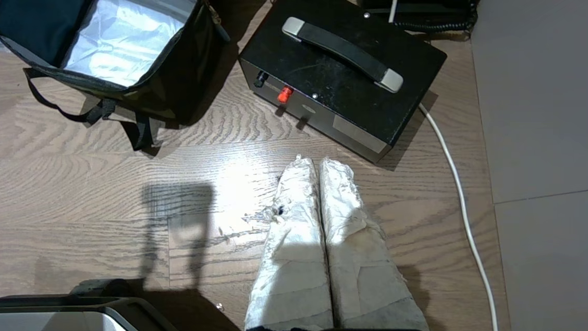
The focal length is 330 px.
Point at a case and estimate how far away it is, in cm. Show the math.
Pixel: (344, 73)
Endpoints: (263, 23), (414, 111)
Apparent span = sqrt((414 - 263)^2 + (111 - 23)^2) = 175 px
Actual span: about 27.0 cm
Depth = focal length * actual span / apparent span = 330 * 27.0 / 175 = 50.9 cm
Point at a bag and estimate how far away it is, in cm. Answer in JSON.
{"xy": [109, 58], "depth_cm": 67.6}
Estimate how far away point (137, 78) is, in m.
0.660
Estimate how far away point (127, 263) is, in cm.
63.0
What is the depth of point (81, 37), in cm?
68.6
